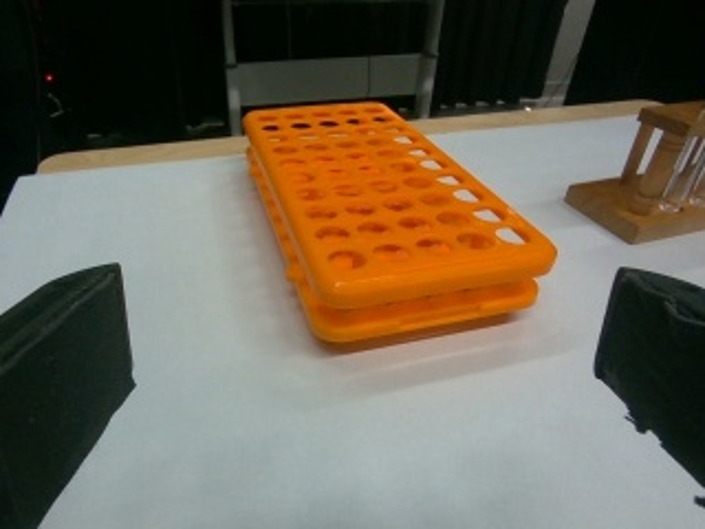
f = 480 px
- Report the depth difference of pixel (31, 225) with respect to pixel (278, 457). No need to be exact.
- 0.12 meters.
- Report the depth difference of pixel (124, 23) with respect to pixel (3, 104). No need to be exact.
- 0.37 meters.
- Report the depth difference of pixel (591, 508) with respect to pixel (87, 294). No need to be exact.
- 0.12 meters.
- Depth reading at pixel (591, 424)? No need to be exact.
- 0.22 meters.
